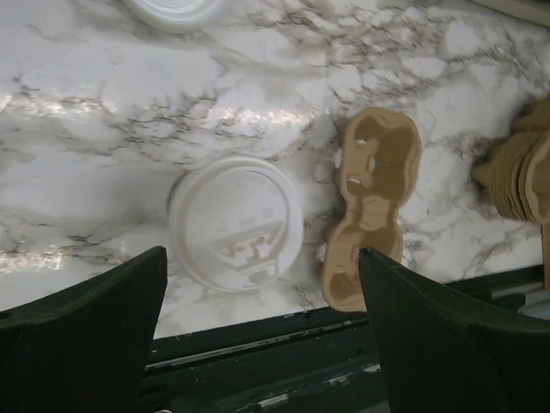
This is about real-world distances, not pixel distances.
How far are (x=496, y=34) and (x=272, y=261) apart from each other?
1.566 feet

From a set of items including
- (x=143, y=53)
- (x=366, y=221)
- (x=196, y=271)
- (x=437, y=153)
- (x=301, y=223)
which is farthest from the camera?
(x=437, y=153)

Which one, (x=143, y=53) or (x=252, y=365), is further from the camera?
(x=252, y=365)

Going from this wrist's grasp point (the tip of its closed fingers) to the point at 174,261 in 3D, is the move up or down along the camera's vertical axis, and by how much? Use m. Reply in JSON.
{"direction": "down", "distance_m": 0.029}

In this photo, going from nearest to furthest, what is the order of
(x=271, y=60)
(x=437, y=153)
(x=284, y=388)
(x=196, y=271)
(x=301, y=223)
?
(x=196, y=271) < (x=301, y=223) < (x=271, y=60) < (x=284, y=388) < (x=437, y=153)

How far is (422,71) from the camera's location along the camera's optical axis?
1.344 feet

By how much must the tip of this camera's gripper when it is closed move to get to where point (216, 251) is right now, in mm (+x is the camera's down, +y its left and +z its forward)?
(6, 30, 53)

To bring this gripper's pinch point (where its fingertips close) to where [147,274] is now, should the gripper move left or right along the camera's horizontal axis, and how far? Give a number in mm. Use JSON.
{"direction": "left", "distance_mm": 42}

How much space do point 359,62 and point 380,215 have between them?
0.553 ft

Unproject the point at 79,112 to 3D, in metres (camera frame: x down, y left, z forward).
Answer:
(-0.076, 0.153, 0.258)

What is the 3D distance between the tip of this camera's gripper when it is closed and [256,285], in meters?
0.07

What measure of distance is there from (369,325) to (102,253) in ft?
1.09

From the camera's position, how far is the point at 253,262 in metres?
0.21

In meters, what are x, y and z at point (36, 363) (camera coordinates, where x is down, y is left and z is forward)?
(0.031, 0.049, 0.068)

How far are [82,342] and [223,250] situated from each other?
12.2 cm

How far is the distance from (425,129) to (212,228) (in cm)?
34.2

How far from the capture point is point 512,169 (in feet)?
1.35

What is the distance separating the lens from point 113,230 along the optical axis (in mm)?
282

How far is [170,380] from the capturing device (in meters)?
0.33

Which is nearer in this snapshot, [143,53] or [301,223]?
[301,223]

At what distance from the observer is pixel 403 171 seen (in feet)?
1.21

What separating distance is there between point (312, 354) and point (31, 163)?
34.4cm

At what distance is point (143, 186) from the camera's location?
287 mm

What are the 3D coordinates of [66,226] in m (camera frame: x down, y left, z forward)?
(0.013, 0.168, 0.266)

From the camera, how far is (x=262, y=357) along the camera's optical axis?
1.221 ft

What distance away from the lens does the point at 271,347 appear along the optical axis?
37.9 centimetres

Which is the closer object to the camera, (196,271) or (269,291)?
(196,271)
